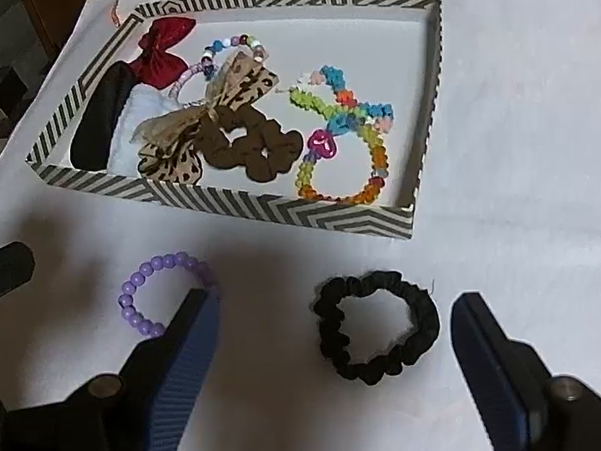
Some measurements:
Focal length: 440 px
If the dark brown scrunchie located at (268, 150) were pulled directly toward the patterned fabric bow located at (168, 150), would it move to the left or right in the image? left
Counting objects from the left edge of the photo, would the black scrunchie located at (424, 317) be counted before the dark brown scrunchie located at (268, 150)? no
If a gripper meant to grasp the leftmost of the black scrunchie located at (424, 317) or the patterned fabric bow in the image slipped onto the other one, which did it end up grasping? the black scrunchie
